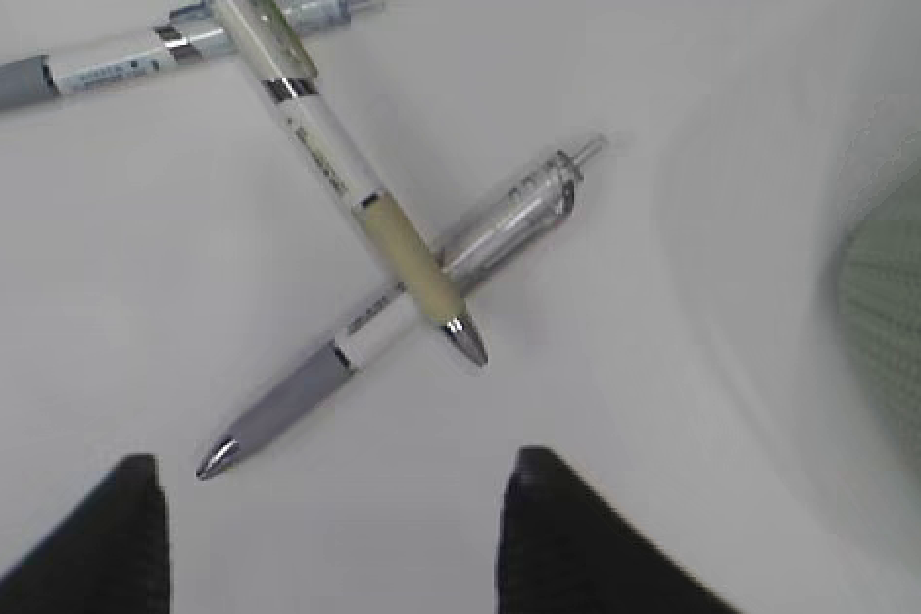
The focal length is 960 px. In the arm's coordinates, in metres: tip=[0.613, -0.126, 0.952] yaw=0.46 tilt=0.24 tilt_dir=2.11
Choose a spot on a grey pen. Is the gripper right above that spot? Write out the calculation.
Grey pen: at (537, 204)
Where the gripper would land: (329, 262)
Offset right in the picture ≈ 0.059 m
Offset up in the picture ≈ 0.018 m
Picture right, in the arm's axes = (cos(yaw), sin(yaw)) = (cos(0.46), sin(0.46)) = (0.896, 0.444)
Picture up, in the arm's axes = (-sin(yaw), cos(yaw)) = (-0.444, 0.896)
Move = offset right × picture right + offset up × picture up = 0.059 × (0.896, 0.444) + 0.018 × (-0.444, 0.896) = (0.045, 0.042) m
Target = tip + move = (0.613, -0.126) + (0.045, 0.042) = (0.658, -0.084) m
Distance to move = √(0.045² + 0.042²) = 0.062 m
Lined up (within 0.02 m)? 0.062 ≥ 0.02, so no
